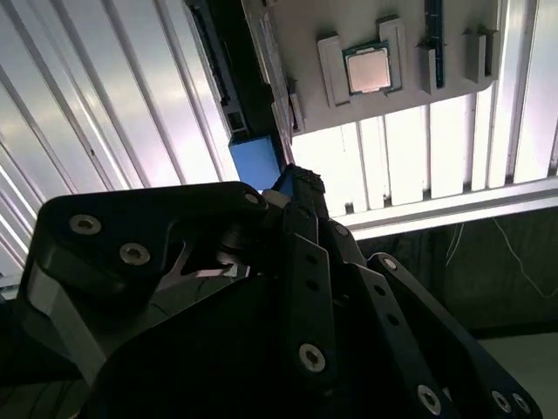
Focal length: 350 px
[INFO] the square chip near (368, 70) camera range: 275 millimetres
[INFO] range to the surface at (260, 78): 150 millimetres
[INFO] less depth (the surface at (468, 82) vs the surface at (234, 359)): the surface at (234, 359)
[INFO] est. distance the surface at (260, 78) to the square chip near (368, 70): 158 millimetres
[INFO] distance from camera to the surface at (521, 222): 1352 millimetres
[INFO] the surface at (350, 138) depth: 326 millimetres
